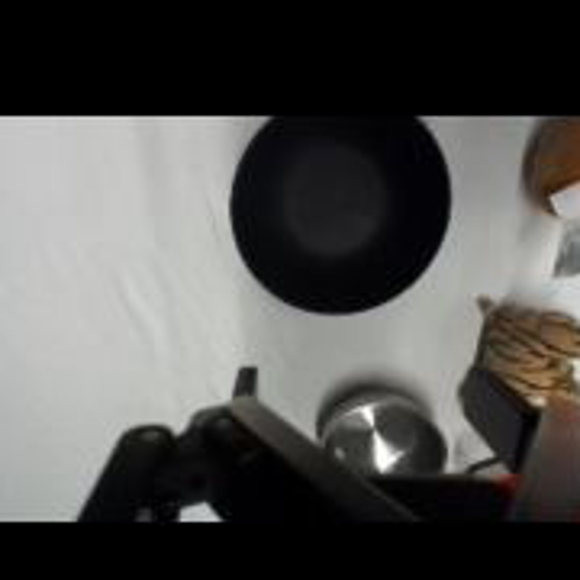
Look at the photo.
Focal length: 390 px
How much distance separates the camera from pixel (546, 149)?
32.6 centimeters.

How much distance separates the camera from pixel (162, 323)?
42.0 centimeters.

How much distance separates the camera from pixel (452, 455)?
44.6 centimeters.

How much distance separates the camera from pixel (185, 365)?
43.2 centimeters.

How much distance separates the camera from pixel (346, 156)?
36.4 centimeters.

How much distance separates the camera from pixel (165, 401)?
44.5 centimeters.

